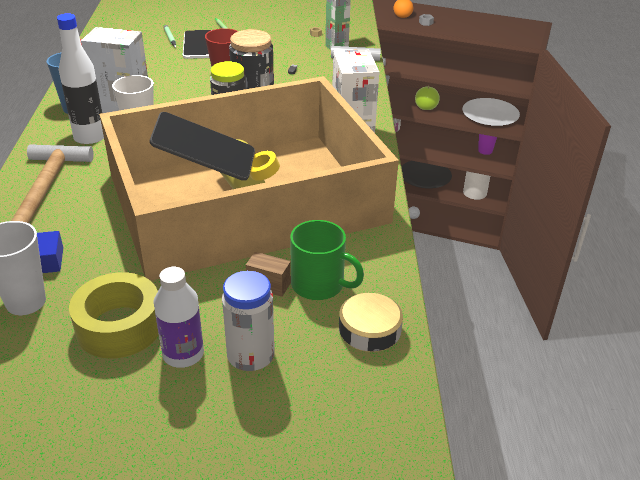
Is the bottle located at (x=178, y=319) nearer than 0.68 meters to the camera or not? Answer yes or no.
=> no
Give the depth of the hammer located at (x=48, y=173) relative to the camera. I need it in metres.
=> 1.26
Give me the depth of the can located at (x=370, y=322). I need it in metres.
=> 0.98
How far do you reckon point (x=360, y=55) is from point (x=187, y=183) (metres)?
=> 0.38
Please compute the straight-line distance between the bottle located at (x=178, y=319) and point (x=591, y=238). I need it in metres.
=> 2.15
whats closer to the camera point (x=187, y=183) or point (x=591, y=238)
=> point (x=187, y=183)
